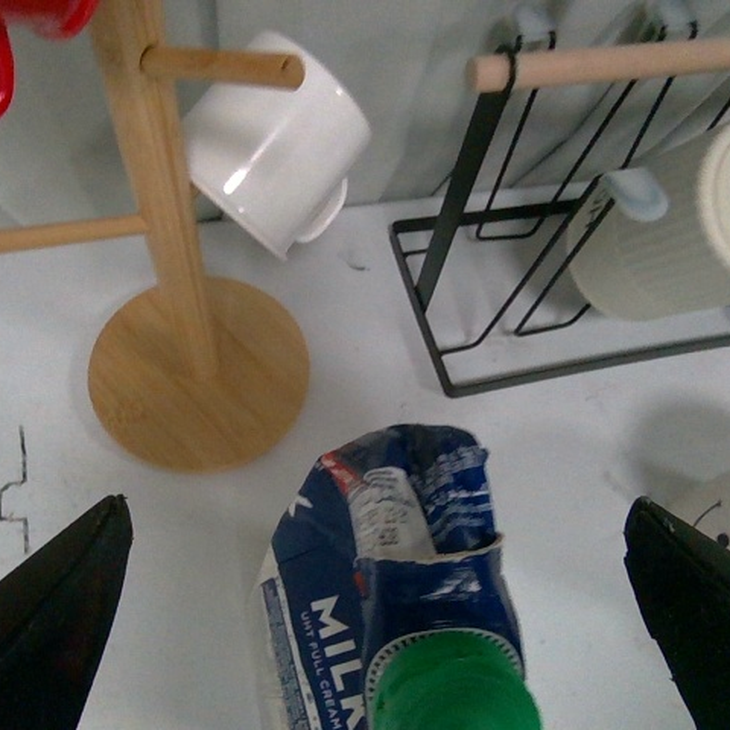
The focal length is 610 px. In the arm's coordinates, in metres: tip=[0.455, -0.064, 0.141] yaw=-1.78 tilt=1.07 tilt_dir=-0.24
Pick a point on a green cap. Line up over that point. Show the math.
Green cap: pixel (452, 680)
Where the gripper would land: (313, 615)
Gap right in the picture: about 0.018 m
Gap up in the picture: about -0.026 m
Picture right, in the arm's axes = (cos(yaw), sin(yaw)) = (cos(-1.78), sin(-1.78)) = (-0.208, -0.978)
Picture up, in the arm's axes = (-sin(yaw), cos(yaw)) = (0.978, -0.208)
Move = gap right * picture right + gap up * picture up = 0.018 * (-0.208, -0.978) + (-0.026) * (0.978, -0.208) = (-0.029, -0.012) m
Target = tip + move = (0.455, -0.064) + (-0.029, -0.012) = (0.426, -0.076) m
Length of the move = sqrt((-0.029)^2 + (-0.012)^2) = 0.031 m
Lined up before the move (within 0.02 m)? 0.031 >= 0.02, so no
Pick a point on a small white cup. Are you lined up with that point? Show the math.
Small white cup: pixel (272, 152)
Where the gripper would land: (313, 615)
Gap right in the picture: about -0.021 m
Gap up in the picture: about 0.159 m
Picture right, in the arm's axes = (cos(yaw), sin(yaw)) = (cos(-1.78), sin(-1.78)) = (-0.208, -0.978)
Picture up, in the arm's axes = (-sin(yaw), cos(yaw)) = (0.978, -0.208)
Move = gap right * picture right + gap up * picture up = -0.021 * (-0.208, -0.978) + 0.159 * (0.978, -0.208) = (0.160, -0.013) m
Target = tip + move = (0.455, -0.064) + (0.160, -0.013) = (0.615, -0.077) m
Length of the move = sqrt(0.160^2 + (-0.013)^2) = 0.161 m
Lined up (within 0.02 m)? 0.161 >= 0.02, so no
